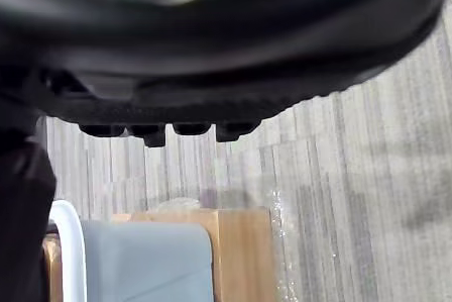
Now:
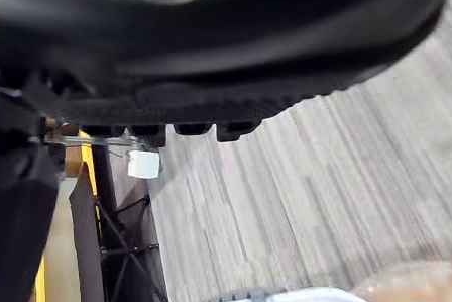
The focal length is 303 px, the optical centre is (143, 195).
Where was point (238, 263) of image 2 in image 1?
[105, 182]
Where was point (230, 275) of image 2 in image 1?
[98, 191]
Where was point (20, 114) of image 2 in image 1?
on the gripper
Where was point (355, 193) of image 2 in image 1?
[182, 144]
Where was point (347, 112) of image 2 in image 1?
hidden
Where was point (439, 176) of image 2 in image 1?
[225, 143]
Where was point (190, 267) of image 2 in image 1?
[72, 180]
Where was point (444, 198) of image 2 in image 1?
[223, 159]
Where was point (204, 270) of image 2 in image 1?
[82, 184]
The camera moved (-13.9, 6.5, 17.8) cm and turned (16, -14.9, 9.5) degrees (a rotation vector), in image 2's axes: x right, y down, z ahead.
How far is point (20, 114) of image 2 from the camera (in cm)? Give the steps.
Same point in image 1: it moves with the camera, so can't triangulate
Depth by eye ≈ 6.5 cm
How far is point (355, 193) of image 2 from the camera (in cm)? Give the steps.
Same point in image 1: (182, 144)
Lens distortion: small
With the camera's turn undone = (182, 144) rotated by (-16, 14.9, -9.5) degrees = (264, 216)
Parallax in x = 264 - 355 = -91 px
Pixels from centre = 264 - 143 = 121 px
Depth = (focal length × move right - pixels from centre × move ahead) / parallax = (303 × (-13.9) - 121 × 17.8) / (-91) = (-4211.7 - 2153.8) / (-91) = -6365.5 / (-91) = 70.0 cm
